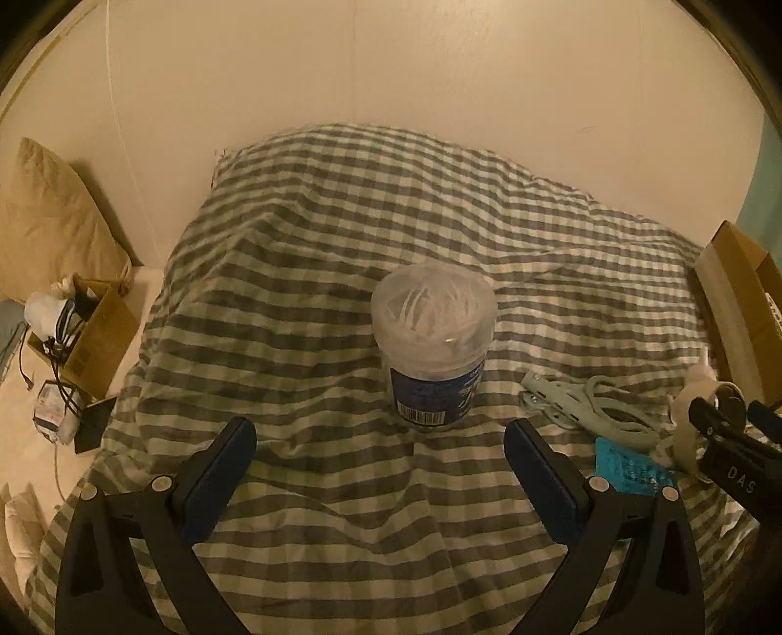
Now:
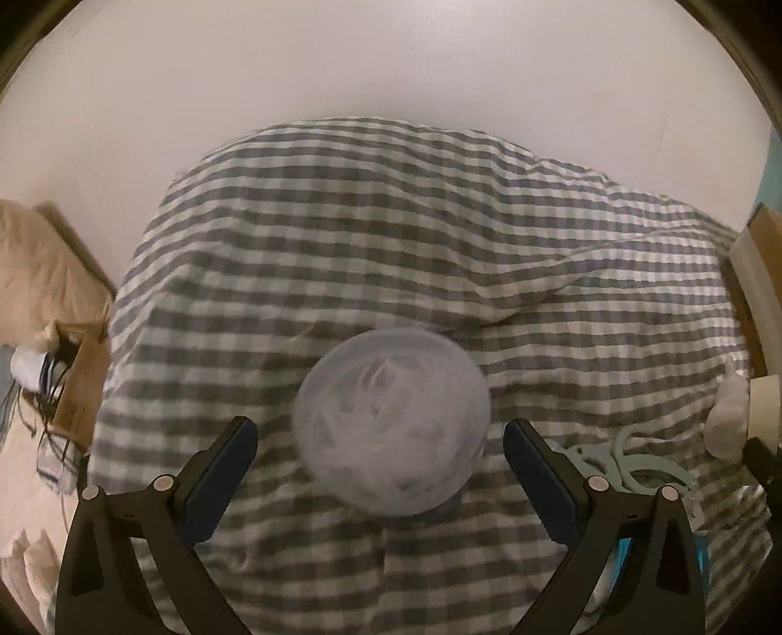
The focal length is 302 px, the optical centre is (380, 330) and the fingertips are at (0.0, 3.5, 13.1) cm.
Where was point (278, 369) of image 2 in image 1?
[340, 297]
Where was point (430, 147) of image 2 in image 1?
[452, 159]
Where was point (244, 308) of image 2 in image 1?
[313, 251]
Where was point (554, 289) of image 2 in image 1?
[539, 272]
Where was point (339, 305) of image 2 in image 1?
[384, 259]
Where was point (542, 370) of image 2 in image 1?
[528, 324]
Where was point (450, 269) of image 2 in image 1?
[463, 249]
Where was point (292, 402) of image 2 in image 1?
[345, 324]
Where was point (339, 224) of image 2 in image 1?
[384, 205]
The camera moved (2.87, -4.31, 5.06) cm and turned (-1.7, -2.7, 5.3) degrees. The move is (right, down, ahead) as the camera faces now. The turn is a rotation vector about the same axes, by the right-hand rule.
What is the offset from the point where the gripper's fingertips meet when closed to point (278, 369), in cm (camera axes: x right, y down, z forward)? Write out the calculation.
Same point in image 1: (340, 297)
Lens distortion: small
Corrected for the turn = (340, 297) rotated by (1.7, 2.7, -5.3) degrees = (351, 291)
Parallax in y = 291 − 369 = -78 px
Pixels from centre = 291 − 330 = -39 px
Depth = (focal length × move down − pixels from centre × move ahead) ÷ parallax = (302 × (-4.31) − (-39) × 5.06) ÷ (-78) = (-1301.62 − (-197.34)) ÷ (-78) = -1104.28 ÷ (-78) = 14.2 cm
Right of the camera ≈ -5.0 cm
Down from the camera ≈ 1.9 cm
Offset = (right, down, depth) − fingertips = (-5.0, 1.9, 14.2) − (0.0, 3.5, 13.1) = (-5.0, -1.6, 1.1) cm
Would the fingertips close on that exact spot? maybe
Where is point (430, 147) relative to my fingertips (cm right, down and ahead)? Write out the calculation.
Same point in image 1: (452, 159)
Lens distortion: too large to triangulate
Depth ≈ 19.4 cm
Right of the camera ≈ 3.7 cm
Down from the camera ≈ -13.8 cm
Offset = (right, down, depth) − fingertips = (3.7, -13.8, 19.4) − (0.0, 3.5, 13.1) = (3.7, -17.3, 6.3) cm
Would the fingertips close on that exact spot? no
